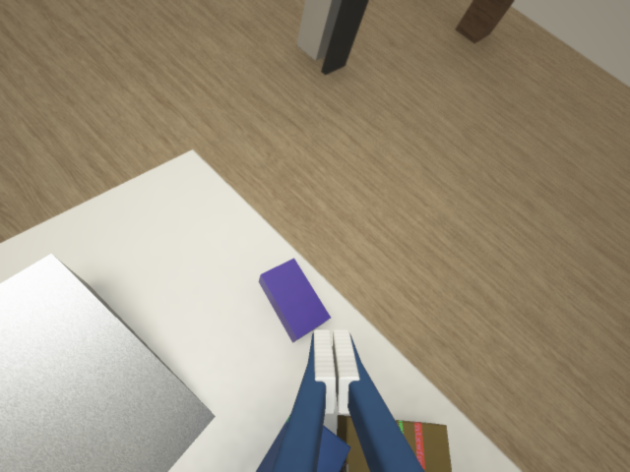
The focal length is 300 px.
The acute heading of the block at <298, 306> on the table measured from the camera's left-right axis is 57°.
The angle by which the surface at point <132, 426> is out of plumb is 68°.
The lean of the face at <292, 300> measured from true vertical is 90°.
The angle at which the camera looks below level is 58°.
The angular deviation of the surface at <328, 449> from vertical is 90°.
